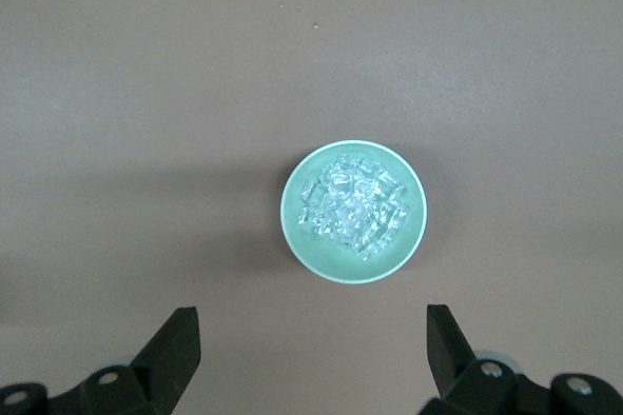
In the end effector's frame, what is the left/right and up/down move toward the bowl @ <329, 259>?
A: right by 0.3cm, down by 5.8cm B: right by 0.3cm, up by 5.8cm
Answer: A
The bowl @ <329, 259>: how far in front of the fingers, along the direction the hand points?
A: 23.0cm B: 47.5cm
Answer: A
